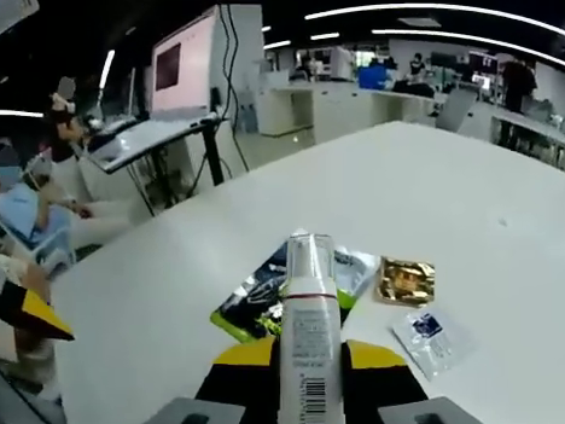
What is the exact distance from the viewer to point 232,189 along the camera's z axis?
0.497 meters

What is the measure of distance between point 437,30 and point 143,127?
5.369 metres

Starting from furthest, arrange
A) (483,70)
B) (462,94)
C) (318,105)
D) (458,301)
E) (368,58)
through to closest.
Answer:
(368,58)
(483,70)
(318,105)
(462,94)
(458,301)

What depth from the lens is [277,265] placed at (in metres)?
0.287

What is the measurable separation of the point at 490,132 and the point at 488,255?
2.056 metres

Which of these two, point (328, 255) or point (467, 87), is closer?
point (328, 255)

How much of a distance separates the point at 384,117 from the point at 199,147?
179.8cm

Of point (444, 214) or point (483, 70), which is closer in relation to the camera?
point (444, 214)

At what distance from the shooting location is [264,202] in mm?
430

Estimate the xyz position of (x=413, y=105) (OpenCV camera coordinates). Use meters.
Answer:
(1.339, -1.156, 2.282)

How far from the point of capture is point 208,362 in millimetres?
192

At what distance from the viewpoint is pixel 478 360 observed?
142mm

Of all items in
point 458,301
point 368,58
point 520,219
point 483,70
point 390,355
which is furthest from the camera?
point 368,58

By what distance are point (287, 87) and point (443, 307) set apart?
3.354m

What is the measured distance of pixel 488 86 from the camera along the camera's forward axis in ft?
9.873

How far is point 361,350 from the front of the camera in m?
0.089

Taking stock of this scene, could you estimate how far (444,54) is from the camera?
349.3 centimetres

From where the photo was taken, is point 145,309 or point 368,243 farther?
point 368,243

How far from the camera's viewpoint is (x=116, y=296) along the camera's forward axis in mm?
275

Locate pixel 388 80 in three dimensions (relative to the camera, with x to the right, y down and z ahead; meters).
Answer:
(1.016, -1.356, 2.183)

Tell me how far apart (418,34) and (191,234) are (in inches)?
218.32

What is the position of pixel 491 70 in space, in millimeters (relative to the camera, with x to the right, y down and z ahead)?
(3545, -2639, 2849)

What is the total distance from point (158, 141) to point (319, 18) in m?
5.585
